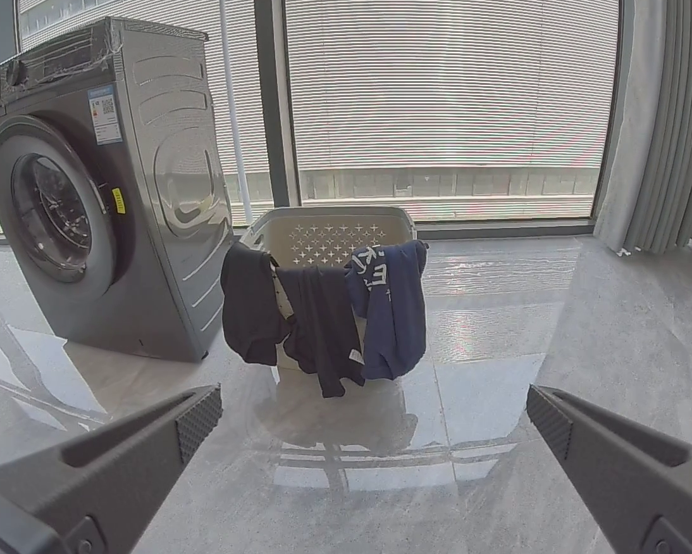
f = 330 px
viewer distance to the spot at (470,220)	143.6 cm.
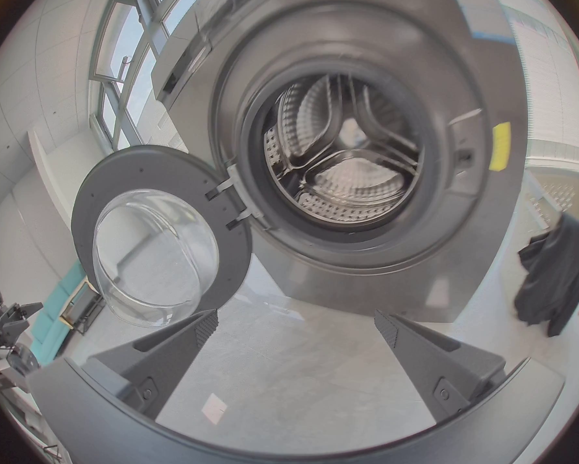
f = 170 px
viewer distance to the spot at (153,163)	24.3 cm.
